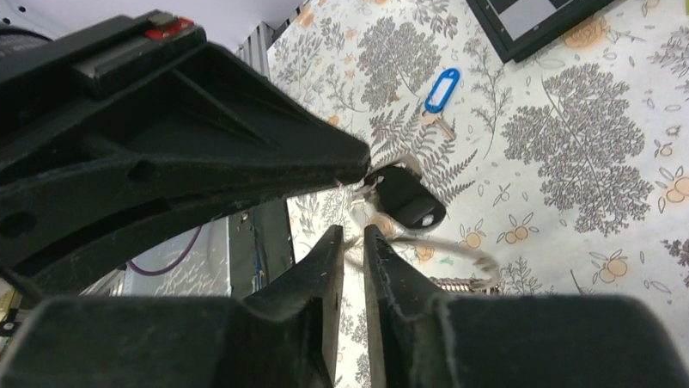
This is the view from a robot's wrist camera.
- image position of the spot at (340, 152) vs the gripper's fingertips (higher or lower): higher
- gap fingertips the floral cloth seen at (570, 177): 7.4in
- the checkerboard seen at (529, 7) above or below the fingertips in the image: above
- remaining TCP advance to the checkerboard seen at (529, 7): 8.9in
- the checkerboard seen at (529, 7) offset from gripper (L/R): 5.7in to the right
